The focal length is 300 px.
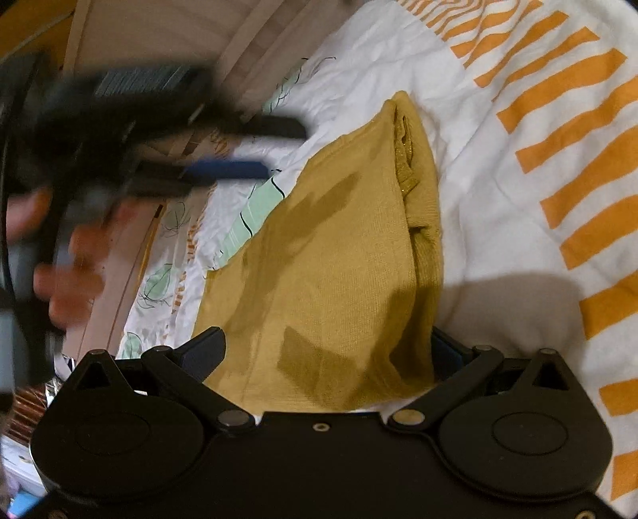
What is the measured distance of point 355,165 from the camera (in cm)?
21.2

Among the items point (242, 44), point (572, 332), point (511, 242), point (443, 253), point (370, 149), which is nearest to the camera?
point (572, 332)

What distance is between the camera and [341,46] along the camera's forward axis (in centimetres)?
43.2

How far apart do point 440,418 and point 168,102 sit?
120 millimetres

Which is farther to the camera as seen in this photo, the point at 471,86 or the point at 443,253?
the point at 471,86

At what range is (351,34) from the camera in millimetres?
411

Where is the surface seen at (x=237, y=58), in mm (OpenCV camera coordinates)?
(-309, -733, 860)

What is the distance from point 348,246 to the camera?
174 millimetres

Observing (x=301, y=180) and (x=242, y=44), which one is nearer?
(x=301, y=180)

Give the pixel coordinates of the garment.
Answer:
(339, 260)

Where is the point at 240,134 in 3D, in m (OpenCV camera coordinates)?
(-0.035, -0.054, 0.114)

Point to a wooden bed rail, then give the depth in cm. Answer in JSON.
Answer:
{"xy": [239, 44], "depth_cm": 81.0}

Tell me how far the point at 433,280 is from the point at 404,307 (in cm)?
1.8

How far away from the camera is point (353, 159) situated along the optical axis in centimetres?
21.8

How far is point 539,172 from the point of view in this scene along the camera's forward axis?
4.00 inches

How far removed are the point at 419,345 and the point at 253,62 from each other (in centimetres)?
113.5

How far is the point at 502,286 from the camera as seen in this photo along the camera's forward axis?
0.103m

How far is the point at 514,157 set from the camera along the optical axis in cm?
11.4

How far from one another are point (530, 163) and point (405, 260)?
7.8 centimetres
